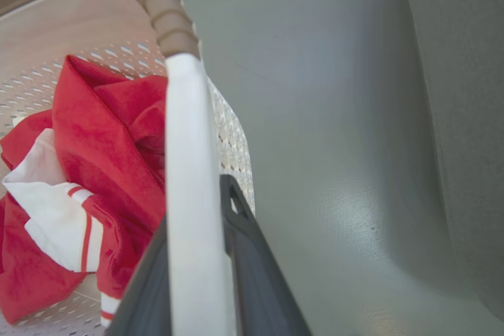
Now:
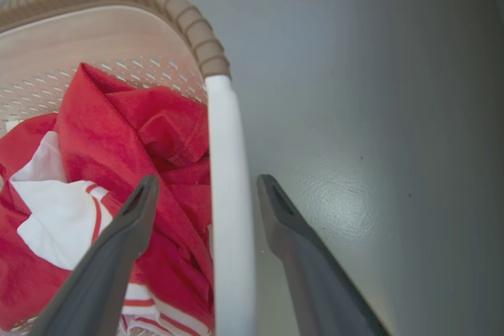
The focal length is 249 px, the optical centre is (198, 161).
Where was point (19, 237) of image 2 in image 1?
[27, 232]
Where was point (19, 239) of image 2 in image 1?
[26, 235]
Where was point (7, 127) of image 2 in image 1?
[13, 124]
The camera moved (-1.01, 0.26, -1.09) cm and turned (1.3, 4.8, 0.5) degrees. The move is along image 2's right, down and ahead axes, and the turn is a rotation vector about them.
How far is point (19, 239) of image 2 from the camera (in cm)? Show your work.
In image 1: (26, 235)
Lens distortion: small
Corrected for the turn = (26, 235) rotated by (-1.3, -4.8, -0.5) degrees = (-8, 248)
Disparity in x = -8 - 19 = -27 px
Pixels from centre = -8 - 198 = -206 px
Depth = (focal length × move right - pixels from centre × move ahead) / disparity = (249 × (-1.01) - (-206) × (-1.09)) / (-27) = (-251.49 - 224.54) / (-27) = -476.03 / (-27) = 17.6 cm
